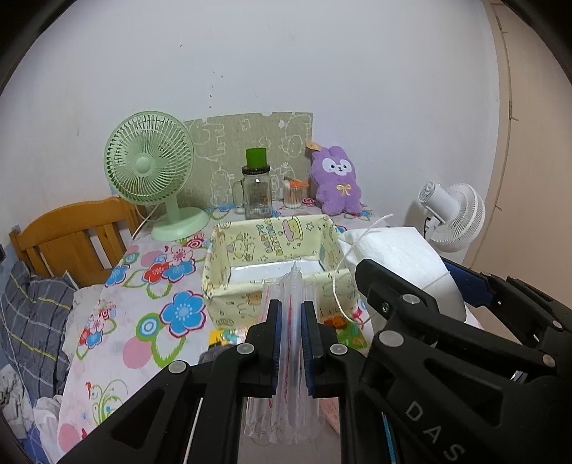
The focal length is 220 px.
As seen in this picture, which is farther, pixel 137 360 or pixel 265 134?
pixel 265 134

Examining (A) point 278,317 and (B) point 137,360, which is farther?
(B) point 137,360

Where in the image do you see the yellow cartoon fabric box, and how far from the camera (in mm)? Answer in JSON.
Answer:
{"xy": [271, 243], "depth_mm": 376}

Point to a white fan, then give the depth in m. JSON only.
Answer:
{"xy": [454, 214], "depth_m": 0.629}

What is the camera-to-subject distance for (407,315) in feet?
0.202

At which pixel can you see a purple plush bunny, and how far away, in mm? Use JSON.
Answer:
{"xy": [336, 186], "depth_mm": 570}

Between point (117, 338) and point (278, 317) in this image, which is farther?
point (117, 338)

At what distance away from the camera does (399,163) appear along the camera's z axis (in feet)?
2.308

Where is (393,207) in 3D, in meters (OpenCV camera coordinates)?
(0.422, -0.169, 0.805)

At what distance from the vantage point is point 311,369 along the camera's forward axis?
0.219ft

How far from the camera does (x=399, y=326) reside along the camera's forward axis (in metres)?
0.063

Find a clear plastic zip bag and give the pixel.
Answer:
(291, 357)

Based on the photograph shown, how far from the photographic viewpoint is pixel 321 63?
0.472 metres

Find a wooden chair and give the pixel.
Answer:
(71, 236)

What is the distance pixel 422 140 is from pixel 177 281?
3.030ft

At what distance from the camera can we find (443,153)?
704mm

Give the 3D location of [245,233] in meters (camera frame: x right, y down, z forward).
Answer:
(-0.072, -0.026, 0.360)

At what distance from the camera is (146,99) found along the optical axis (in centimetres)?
42.2

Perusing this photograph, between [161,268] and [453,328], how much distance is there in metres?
0.477

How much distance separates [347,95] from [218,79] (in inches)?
15.28

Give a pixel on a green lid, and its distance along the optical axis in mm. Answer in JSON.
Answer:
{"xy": [256, 157], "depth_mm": 491}

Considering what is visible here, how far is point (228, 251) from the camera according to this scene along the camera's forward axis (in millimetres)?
371

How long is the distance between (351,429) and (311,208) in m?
0.615
